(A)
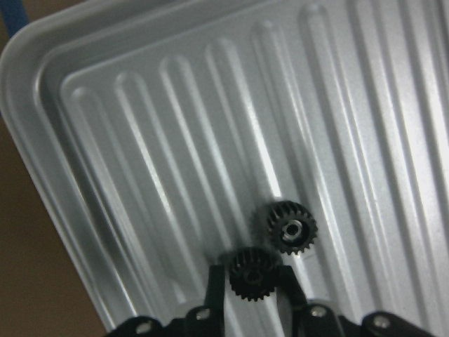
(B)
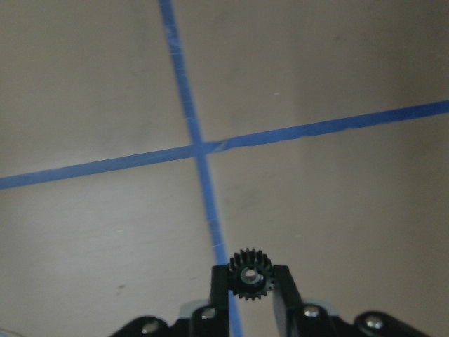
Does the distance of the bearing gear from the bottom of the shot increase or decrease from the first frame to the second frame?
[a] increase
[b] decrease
b
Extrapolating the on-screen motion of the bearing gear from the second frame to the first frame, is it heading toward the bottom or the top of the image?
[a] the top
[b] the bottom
a
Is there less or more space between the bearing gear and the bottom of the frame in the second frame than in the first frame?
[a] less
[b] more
a
